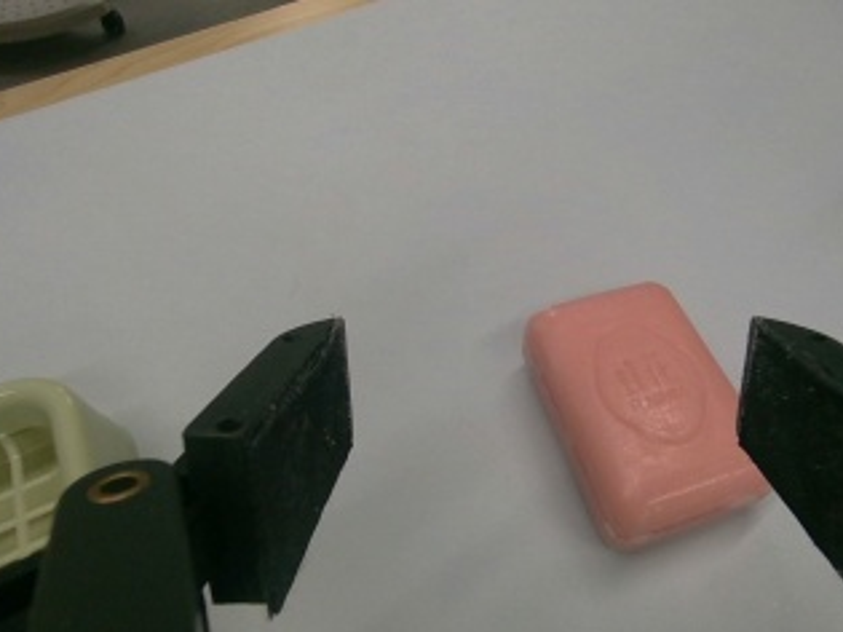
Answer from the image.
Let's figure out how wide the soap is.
54 mm.

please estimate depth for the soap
168 mm.

